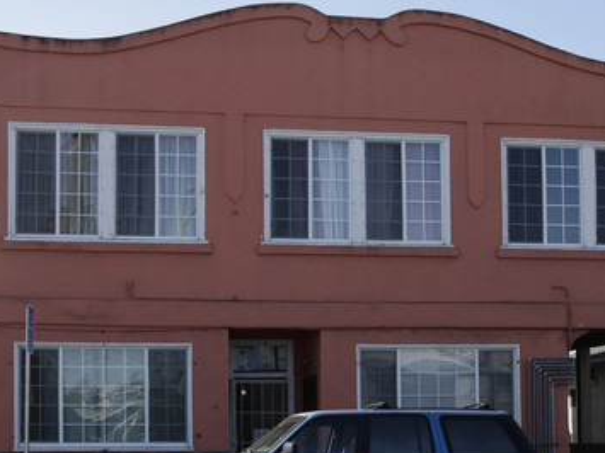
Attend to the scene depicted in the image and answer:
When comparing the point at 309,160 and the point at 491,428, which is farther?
the point at 309,160

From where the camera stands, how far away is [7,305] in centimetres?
1924

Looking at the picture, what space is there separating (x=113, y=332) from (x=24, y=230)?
6.49 ft

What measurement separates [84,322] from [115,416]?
1437 millimetres

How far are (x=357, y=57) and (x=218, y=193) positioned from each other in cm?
305

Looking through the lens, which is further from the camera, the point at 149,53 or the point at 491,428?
the point at 149,53

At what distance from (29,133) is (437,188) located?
621 cm

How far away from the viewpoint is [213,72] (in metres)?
20.1

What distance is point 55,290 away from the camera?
19.4m

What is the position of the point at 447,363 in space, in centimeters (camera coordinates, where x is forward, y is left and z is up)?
(2040, -222, -210)

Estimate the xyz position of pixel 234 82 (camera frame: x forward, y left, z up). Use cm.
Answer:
(2015, 103, 217)

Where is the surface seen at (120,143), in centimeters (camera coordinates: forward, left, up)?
(1995, 272, 123)

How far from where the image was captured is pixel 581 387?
2772 cm

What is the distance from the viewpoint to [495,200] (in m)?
20.6

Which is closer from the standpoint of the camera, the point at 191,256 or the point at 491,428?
the point at 491,428

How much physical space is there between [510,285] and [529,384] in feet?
5.05

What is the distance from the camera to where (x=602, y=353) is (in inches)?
1125

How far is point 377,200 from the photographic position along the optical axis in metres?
20.4

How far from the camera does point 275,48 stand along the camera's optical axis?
803 inches

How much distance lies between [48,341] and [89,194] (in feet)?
7.28

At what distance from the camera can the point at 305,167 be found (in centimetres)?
2031
